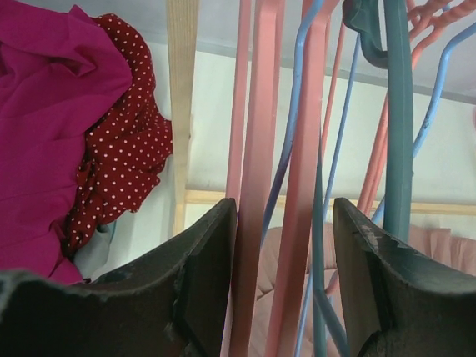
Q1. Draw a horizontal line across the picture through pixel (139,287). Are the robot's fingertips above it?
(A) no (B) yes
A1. B

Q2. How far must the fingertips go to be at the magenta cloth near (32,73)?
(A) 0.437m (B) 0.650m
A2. A

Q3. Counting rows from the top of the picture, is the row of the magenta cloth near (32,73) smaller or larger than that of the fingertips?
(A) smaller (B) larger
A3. A

